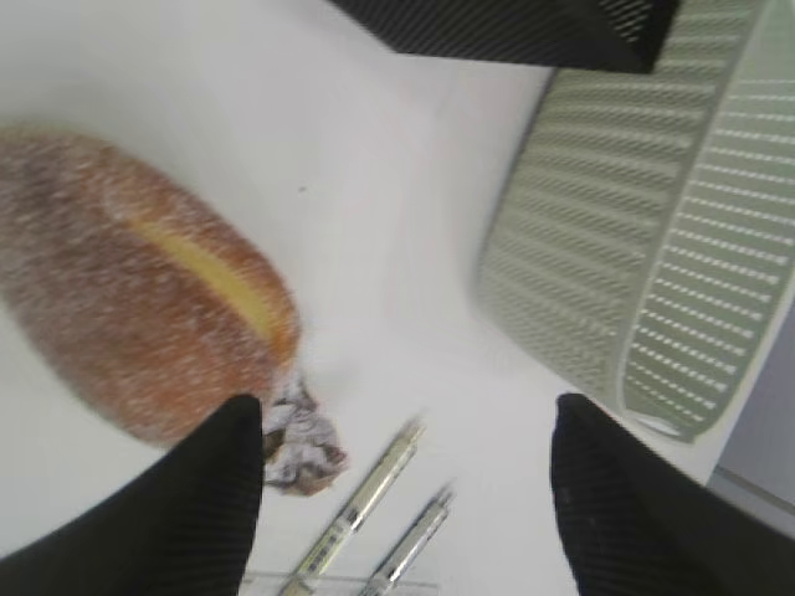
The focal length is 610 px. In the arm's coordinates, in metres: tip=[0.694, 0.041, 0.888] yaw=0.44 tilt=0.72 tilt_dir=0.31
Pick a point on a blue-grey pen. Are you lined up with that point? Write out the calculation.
Blue-grey pen: at (431, 518)
Spot straight below the gripper: (255, 317)
Error right in the picture ~ 0.112 m
Error up in the picture ~ -0.187 m
Picture right, in the arm's axes = (cos(yaw), sin(yaw)) = (cos(0.44), sin(0.44)) = (0.905, 0.426)
Picture up, in the arm's axes = (-sin(yaw), cos(yaw)) = (-0.426, 0.905)
Move = error right * picture right + error up * picture up = 0.112 * (0.905, 0.426) + (-0.187) * (-0.426, 0.905) = (0.181, -0.122) m
Goal = tip + move = (0.694, 0.041) + (0.181, -0.122) = (0.875, -0.081) m
Length of the move = sqrt(0.181**2 + (-0.122)**2) = 0.218 m
Lined up (within 0.02 m)? 0.218 >= 0.02, so no
